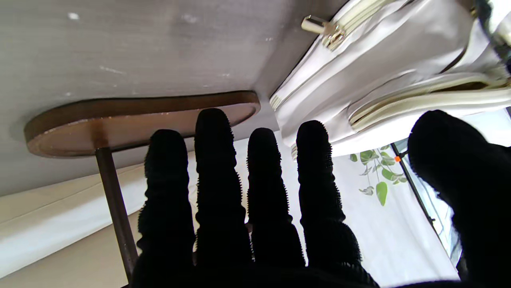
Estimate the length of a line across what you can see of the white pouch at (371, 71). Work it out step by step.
True size ≈ 21.0 cm
Opposite edges: (271, 103), (484, 36)
Size in the image = sqrt((484 - 271)^2 + (103 - 36)^2) = 223 px
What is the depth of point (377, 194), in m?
0.860
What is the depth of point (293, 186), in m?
0.636
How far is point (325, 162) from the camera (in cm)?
11.2
